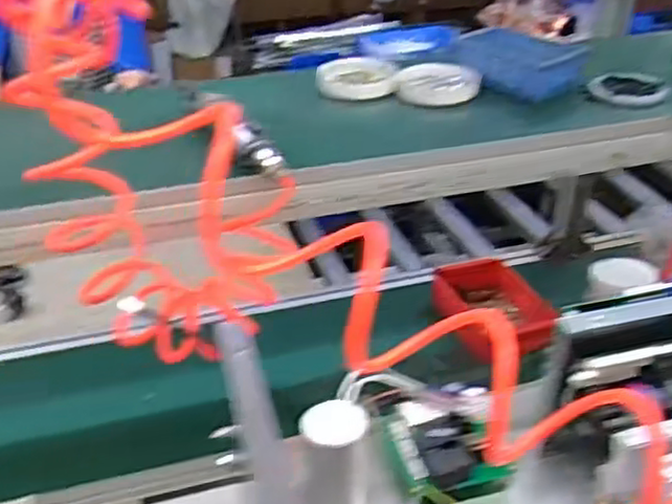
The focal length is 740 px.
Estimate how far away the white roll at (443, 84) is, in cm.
96.0
